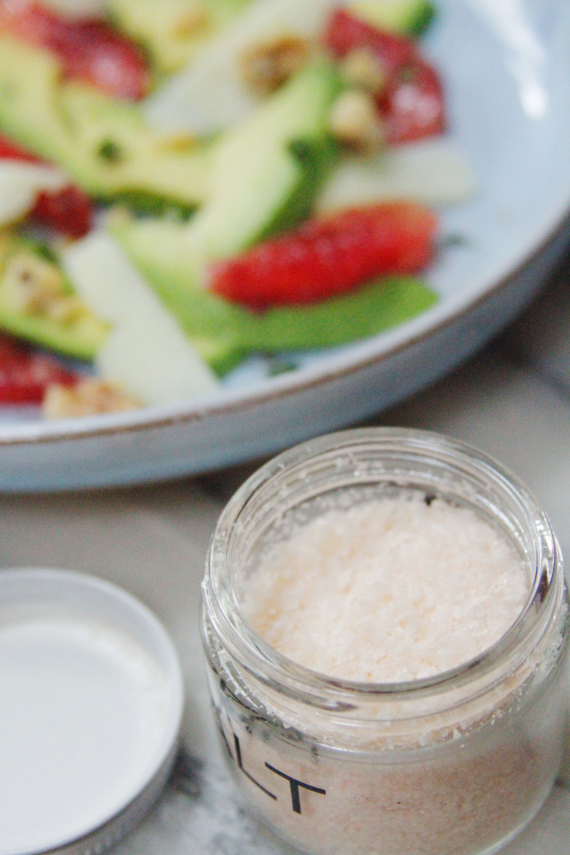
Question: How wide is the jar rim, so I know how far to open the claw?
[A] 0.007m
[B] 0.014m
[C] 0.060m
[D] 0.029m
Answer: C

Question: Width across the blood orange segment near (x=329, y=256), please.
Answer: 0.018m

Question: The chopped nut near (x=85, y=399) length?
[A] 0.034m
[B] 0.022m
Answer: B

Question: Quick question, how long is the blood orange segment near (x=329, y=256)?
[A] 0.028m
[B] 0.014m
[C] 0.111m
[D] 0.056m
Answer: D

